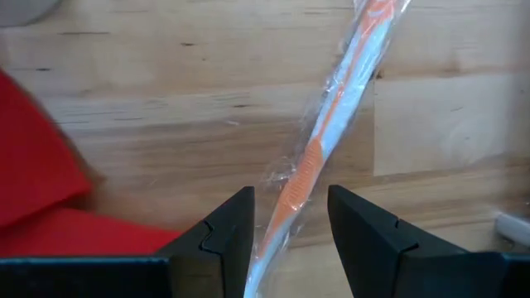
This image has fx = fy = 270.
Aligning the claw with the red cloth at (x=46, y=228) in the end effector's frame takes 9.8 centimeters to the left and 1.1 centimeters down.
